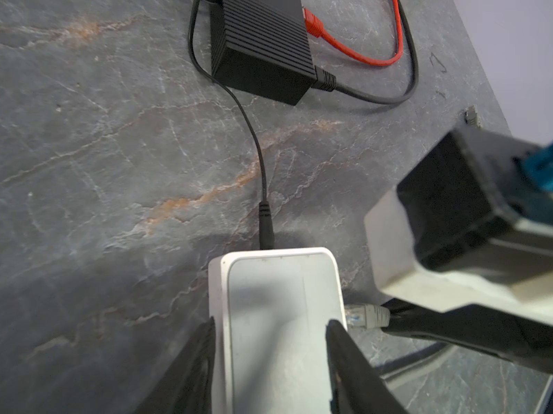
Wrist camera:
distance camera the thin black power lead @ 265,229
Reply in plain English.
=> The estimated depth of the thin black power lead @ 265,229 from the camera is 135 mm.
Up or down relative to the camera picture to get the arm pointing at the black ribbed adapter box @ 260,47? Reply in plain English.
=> Aiming the end effector at the black ribbed adapter box @ 260,47 requires, in the camera image, a move up.
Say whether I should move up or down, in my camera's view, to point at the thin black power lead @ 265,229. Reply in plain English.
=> For the jaws to point directly at the thin black power lead @ 265,229, the camera frame direction is up.
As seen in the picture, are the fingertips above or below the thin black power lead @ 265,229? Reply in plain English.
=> The fingertips appear below the thin black power lead @ 265,229 in the picture.
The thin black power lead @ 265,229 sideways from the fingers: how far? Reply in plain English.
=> The lateral shift required before the jaws line up with the thin black power lead @ 265,229 is 2 mm right.
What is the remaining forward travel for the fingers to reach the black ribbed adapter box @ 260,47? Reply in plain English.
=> Along the tool axis, the black ribbed adapter box @ 260,47 sits beyond the tool tip by 108 mm.
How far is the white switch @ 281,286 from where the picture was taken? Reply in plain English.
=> The distance between the camera and the white switch @ 281,286 comes out to 114 mm.
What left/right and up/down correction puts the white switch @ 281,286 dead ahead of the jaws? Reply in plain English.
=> The sideways and vertical offset from the gripper's axis to the white switch @ 281,286 is 9 mm right and 3 mm up.
